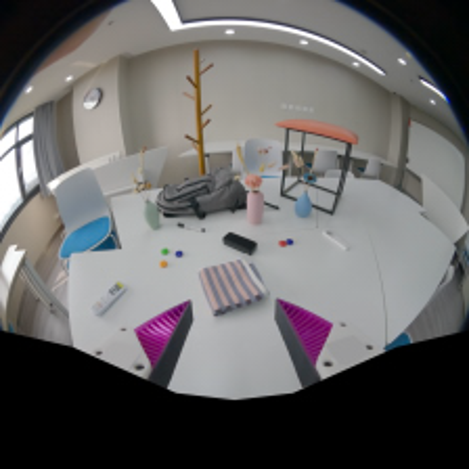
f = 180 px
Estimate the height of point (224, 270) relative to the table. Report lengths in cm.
Its height is 3.1 cm.
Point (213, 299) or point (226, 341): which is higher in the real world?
Point (213, 299) is higher.
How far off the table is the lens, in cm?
It's 48.4 cm up.
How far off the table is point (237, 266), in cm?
It's 3.2 cm up.
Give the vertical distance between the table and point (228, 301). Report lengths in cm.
Its height is 3.5 cm.
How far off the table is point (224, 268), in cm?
Its height is 3.0 cm.
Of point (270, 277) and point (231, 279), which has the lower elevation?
Point (270, 277) is lower.
